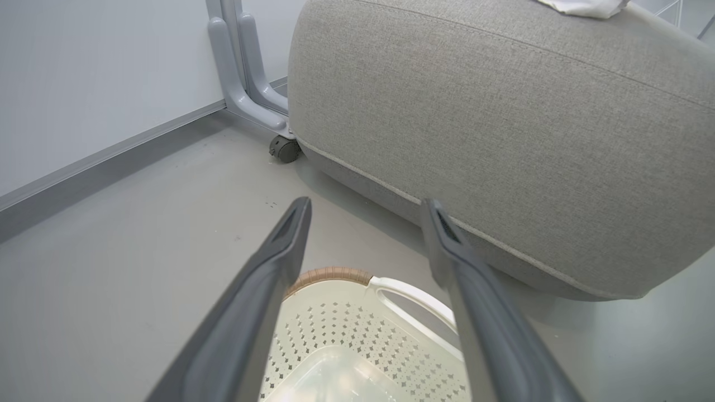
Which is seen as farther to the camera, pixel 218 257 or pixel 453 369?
pixel 218 257

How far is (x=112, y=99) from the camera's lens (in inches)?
16.20

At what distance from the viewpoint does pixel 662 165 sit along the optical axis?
0.22 m

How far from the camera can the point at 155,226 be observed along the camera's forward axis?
414 mm

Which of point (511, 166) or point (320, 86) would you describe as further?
point (320, 86)

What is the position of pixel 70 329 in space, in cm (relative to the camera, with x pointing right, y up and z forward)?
(-33.3, -15.7, 29.7)

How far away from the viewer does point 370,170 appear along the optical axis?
0.39 meters

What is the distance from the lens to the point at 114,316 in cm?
31.6

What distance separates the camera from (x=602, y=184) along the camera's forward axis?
241 mm

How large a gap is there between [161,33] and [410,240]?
1.726 feet

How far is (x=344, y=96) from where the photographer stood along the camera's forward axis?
34.8cm

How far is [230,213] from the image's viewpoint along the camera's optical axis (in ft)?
1.49

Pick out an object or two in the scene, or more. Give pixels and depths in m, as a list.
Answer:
- caster (285, 148): 0.543 m

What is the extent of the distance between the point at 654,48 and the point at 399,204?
30.2 centimetres

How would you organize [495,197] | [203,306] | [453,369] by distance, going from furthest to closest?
1. [203,306]
2. [495,197]
3. [453,369]

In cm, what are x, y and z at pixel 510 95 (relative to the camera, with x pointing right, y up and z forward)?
(14.3, 9.2, 25.4)

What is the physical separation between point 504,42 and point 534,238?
205 mm

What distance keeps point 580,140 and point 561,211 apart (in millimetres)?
72
